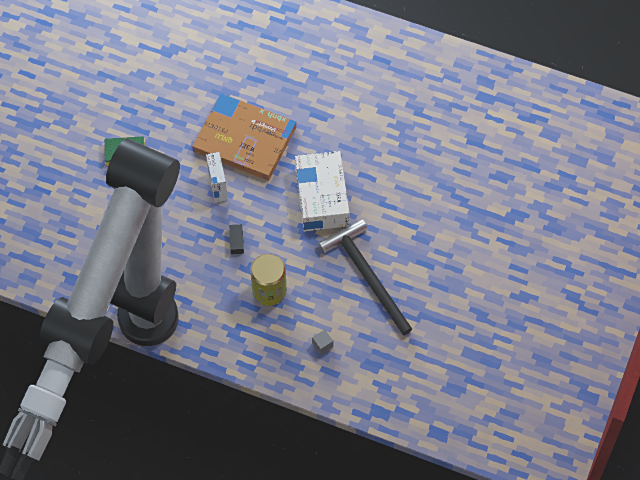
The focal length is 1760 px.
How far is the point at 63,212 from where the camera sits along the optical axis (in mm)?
3870

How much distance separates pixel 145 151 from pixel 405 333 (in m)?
0.757

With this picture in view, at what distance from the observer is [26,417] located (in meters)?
3.336

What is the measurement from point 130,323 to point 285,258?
367 millimetres

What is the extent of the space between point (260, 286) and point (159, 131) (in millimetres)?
500

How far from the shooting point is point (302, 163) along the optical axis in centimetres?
384.7

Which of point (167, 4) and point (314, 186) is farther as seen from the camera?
point (167, 4)

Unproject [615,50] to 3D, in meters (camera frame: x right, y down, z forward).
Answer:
(0.806, -0.517, 4.801)

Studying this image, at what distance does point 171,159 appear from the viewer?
3.295m

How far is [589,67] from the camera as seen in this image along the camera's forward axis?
4778 mm

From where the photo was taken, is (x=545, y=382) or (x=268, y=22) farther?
(x=268, y=22)

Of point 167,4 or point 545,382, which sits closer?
point 545,382

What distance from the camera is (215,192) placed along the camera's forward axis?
12.586ft

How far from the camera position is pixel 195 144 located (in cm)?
391.5

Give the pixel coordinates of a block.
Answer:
(236, 239)

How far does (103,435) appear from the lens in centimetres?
431.6

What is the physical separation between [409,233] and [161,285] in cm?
58.7

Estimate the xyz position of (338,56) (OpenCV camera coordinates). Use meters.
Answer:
(0.043, -0.422, 4.045)
